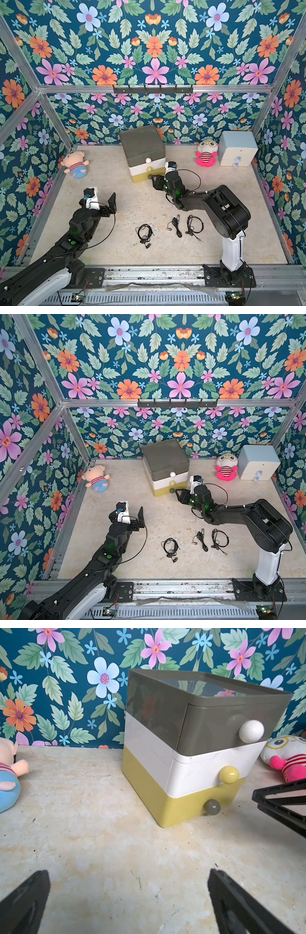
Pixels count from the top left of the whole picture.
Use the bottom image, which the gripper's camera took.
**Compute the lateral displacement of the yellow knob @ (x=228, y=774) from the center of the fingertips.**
right 6.0 inches

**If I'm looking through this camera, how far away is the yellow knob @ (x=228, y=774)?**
10.7 inches

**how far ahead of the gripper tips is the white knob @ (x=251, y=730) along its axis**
6.6 inches

